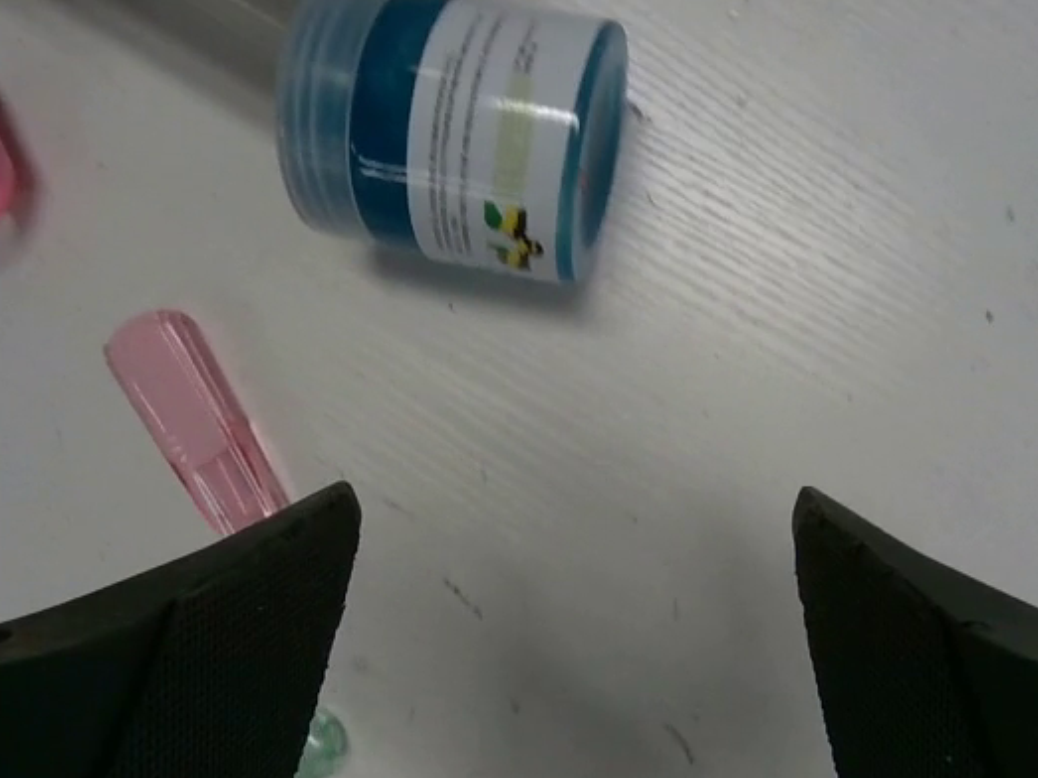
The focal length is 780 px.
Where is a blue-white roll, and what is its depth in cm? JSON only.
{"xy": [457, 129], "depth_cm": 16.6}
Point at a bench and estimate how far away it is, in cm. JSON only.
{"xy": [923, 229], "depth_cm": 21.8}
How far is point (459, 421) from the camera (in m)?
0.235
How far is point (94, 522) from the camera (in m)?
0.248
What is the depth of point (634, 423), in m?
0.230
